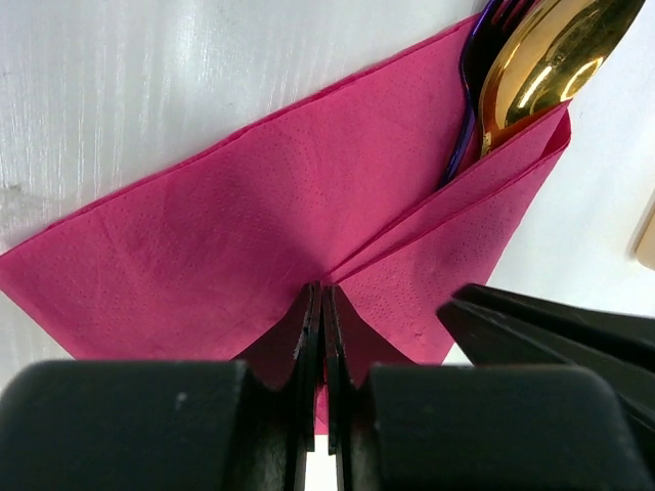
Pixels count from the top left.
Distance of the gold spoon near 548,61 relative to the dark fork near 480,61? -> 2.1 cm.
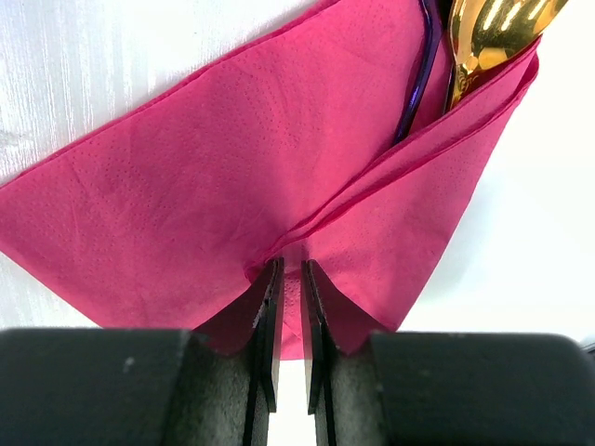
Distance of pixel 349,317 relative to the dark utensil near 423,65? -> 9.6 cm.
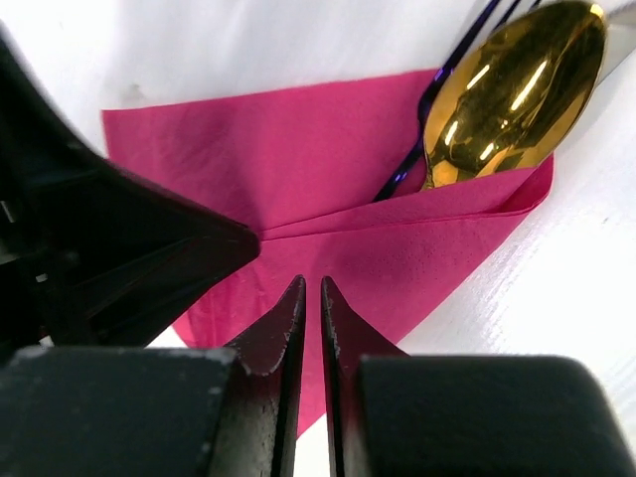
Distance of pixel 508,95 relative to the paper napkin near 299,160? -> 8.2 cm.
